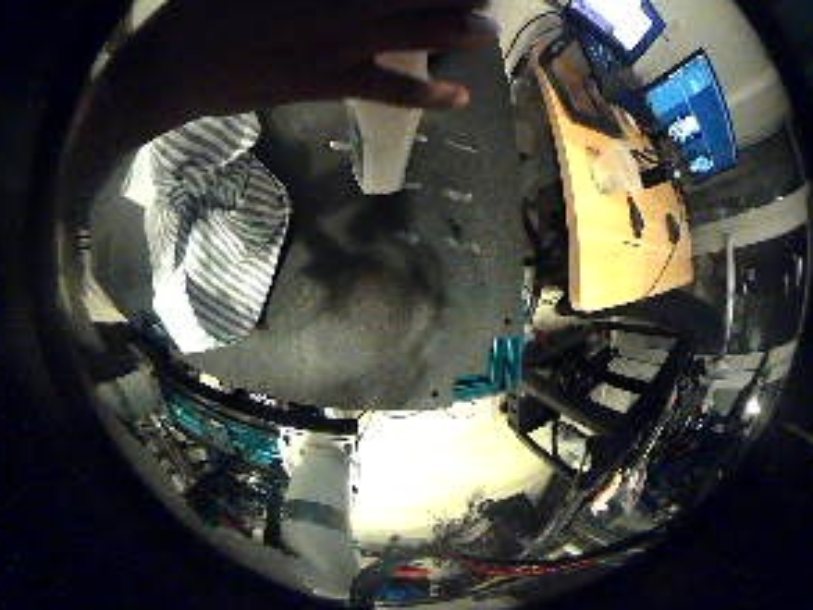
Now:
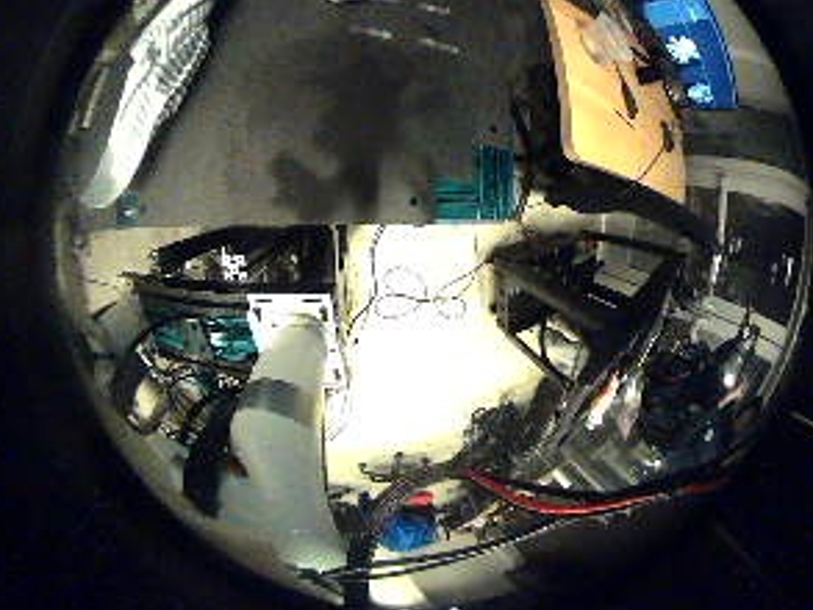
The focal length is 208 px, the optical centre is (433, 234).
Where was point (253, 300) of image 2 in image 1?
[284, 430]
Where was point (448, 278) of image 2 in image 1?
hidden
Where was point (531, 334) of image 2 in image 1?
[542, 431]
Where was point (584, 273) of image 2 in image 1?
[597, 365]
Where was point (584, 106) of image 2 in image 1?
[592, 255]
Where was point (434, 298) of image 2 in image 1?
hidden
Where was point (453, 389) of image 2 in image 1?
[458, 483]
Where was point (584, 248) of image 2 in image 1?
[596, 341]
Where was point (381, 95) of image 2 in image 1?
[408, 307]
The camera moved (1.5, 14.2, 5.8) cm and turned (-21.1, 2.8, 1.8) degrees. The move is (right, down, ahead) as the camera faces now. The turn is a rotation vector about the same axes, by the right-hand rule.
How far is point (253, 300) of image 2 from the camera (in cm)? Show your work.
Same point in image 1: (284, 430)
Lens distortion: too large to triangulate
Depth: about 23.6 cm
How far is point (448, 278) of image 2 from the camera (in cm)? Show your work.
Same point in image 1: hidden, so can't triangulate
Depth: about 118.0 cm
